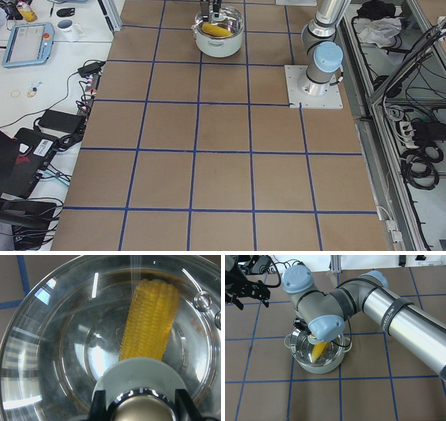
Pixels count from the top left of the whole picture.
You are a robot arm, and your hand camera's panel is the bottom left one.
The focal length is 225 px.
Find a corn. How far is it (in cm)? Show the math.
Position in the image: (154, 319)
Opposite edges: (128, 317), (171, 328)
Size in pixels = sqrt((171 - 128)^2 + (328 - 317)^2) = 44 px
Actual size: about 4.9 cm
Distance = focal length * actual size / size in pixels = 225 * 4.9 / 44 = 25.1 cm
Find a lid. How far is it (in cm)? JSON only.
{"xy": [53, 347], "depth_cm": 24.1}
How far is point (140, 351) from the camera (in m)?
0.239
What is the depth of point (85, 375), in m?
0.290
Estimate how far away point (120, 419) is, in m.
0.137
